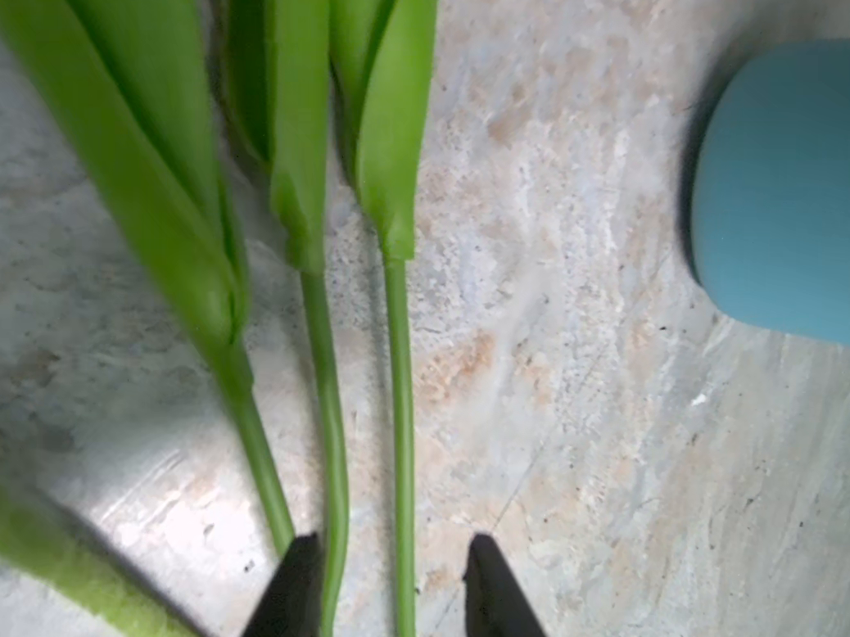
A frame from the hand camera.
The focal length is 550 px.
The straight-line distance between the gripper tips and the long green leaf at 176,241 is 6.2 cm.
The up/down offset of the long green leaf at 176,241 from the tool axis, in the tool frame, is 4.6 cm up.
